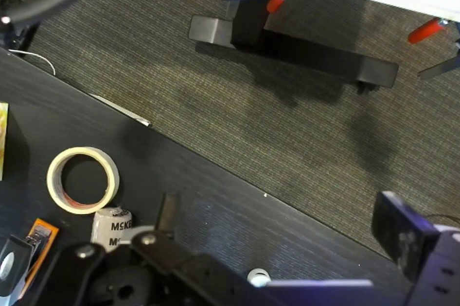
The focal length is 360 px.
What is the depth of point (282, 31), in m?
1.192
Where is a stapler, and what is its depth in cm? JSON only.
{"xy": [23, 253], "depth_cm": 44.5}
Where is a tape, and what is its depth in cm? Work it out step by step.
Location: (79, 208)
Edge pixels: (46, 180), (119, 180)
Size in pixels = 119 - 46 = 73 px
Actual size ≈ 9.9 cm
Depth = focal length × actual size / size in pixels = 360 × 9.9 / 73 = 48.8 cm
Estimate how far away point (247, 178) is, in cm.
124.8
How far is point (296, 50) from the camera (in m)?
1.117
